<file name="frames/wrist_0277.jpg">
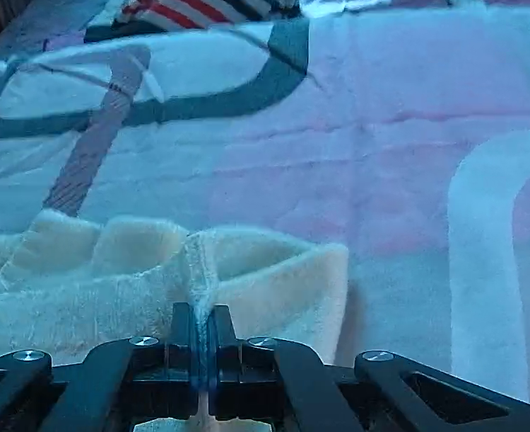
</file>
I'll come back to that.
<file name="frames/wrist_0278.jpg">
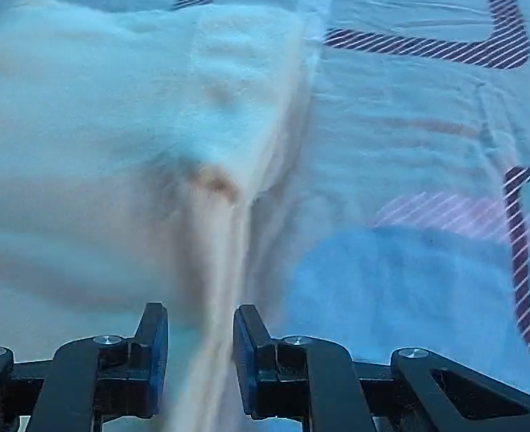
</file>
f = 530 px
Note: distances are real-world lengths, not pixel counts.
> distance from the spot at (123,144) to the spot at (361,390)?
165 millimeters.
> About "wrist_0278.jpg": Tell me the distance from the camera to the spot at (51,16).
289 millimeters.
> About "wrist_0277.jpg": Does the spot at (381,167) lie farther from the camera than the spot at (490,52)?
No.
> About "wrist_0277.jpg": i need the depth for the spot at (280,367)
90 millimeters.
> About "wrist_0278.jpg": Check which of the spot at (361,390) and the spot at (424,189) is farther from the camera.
The spot at (424,189).
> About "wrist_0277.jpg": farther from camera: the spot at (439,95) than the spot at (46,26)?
No.
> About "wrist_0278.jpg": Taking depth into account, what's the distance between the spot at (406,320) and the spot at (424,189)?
67 millimeters.
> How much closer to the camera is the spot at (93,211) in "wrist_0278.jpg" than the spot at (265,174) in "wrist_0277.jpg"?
40 millimeters.
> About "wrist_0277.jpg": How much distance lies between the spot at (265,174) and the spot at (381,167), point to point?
52 millimeters.
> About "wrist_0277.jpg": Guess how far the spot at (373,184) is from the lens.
217 millimeters.
